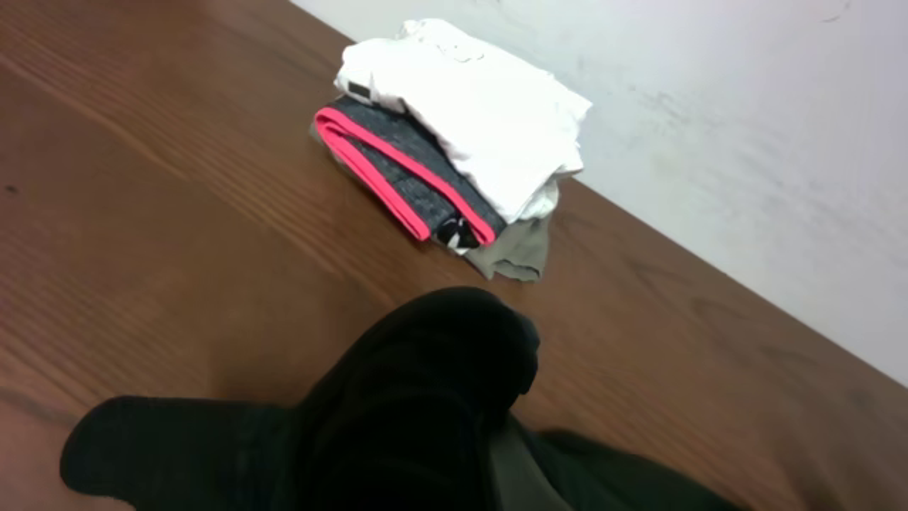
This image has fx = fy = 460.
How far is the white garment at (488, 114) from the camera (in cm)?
41.0
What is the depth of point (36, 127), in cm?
37.0
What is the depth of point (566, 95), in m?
0.47
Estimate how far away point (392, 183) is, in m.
0.40
